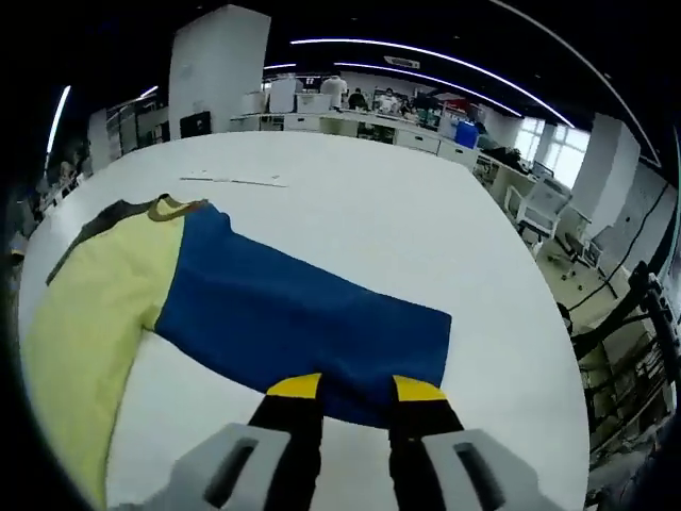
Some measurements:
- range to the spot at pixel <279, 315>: 6 inches
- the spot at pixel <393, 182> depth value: 17 inches
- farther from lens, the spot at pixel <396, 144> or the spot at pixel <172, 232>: the spot at pixel <396, 144>
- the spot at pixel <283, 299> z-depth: 7 inches
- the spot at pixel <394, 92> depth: 170 inches
